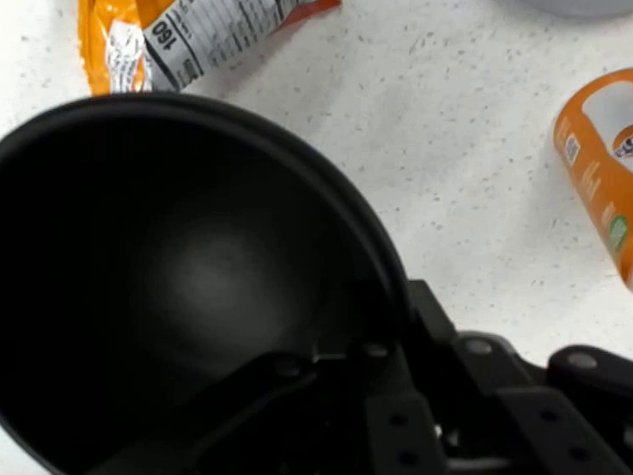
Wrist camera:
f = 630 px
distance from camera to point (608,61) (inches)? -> 11.4 in.
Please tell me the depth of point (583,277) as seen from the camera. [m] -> 0.374 m.
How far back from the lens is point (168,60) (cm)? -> 22.4 cm.
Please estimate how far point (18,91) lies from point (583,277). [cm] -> 32.3 cm.
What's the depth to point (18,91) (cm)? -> 29.9 cm.
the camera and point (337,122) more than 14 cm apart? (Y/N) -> Y.
